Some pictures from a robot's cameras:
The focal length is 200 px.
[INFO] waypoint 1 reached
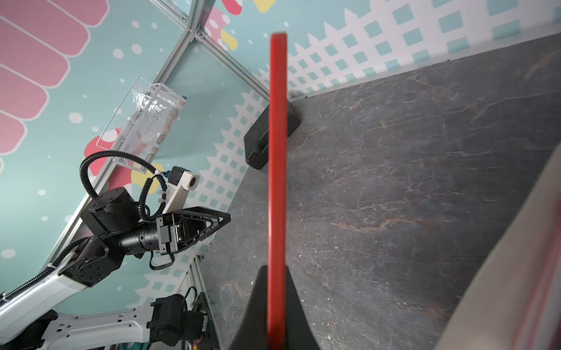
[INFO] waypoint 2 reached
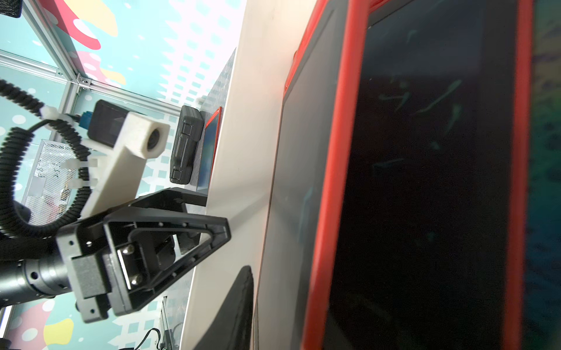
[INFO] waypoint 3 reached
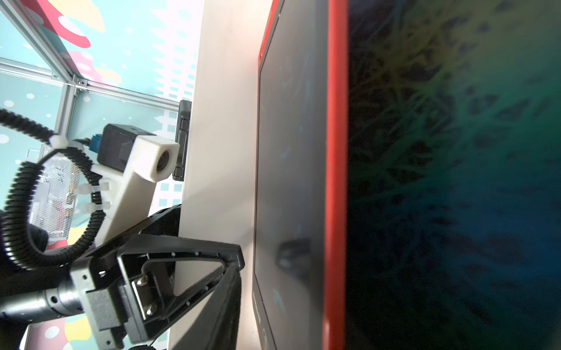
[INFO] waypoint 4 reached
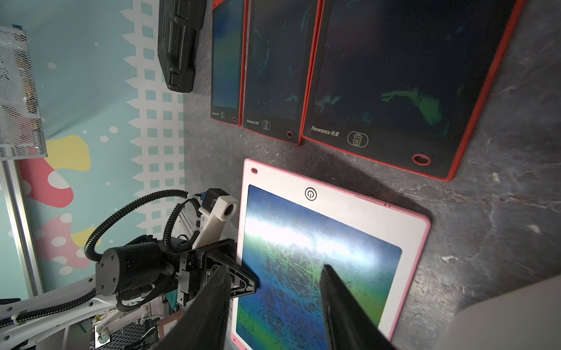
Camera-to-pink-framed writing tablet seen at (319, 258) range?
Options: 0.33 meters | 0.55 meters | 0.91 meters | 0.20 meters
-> 0.20 meters
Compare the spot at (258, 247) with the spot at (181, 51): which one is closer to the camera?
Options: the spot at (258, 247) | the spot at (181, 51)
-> the spot at (258, 247)
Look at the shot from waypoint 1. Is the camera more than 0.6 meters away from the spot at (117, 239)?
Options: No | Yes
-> No
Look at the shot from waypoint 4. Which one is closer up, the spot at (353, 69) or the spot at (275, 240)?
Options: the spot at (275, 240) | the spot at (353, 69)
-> the spot at (353, 69)
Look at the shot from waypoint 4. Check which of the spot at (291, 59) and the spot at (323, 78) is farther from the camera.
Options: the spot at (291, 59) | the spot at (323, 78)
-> the spot at (291, 59)
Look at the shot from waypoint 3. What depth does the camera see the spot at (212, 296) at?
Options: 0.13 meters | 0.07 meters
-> 0.07 meters
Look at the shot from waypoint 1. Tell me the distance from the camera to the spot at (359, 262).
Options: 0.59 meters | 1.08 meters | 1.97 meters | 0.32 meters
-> 0.32 meters
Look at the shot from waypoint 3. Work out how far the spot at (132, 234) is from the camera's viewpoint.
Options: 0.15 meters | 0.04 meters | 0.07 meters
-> 0.15 meters
